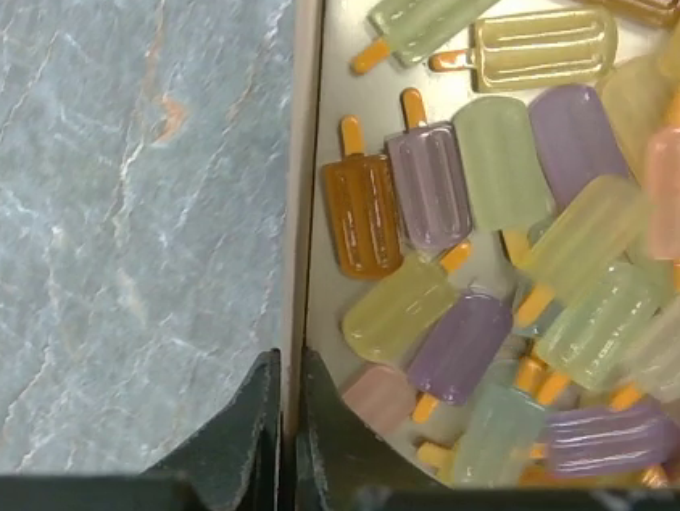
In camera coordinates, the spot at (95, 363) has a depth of eleven inches.
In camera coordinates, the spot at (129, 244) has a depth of ten inches.
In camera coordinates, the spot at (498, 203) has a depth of six inches.
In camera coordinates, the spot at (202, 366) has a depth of ten inches.
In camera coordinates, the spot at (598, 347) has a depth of six inches.
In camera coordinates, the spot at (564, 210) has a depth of six inches.
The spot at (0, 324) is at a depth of twelve inches.
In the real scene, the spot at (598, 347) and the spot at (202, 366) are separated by six inches, point to point.
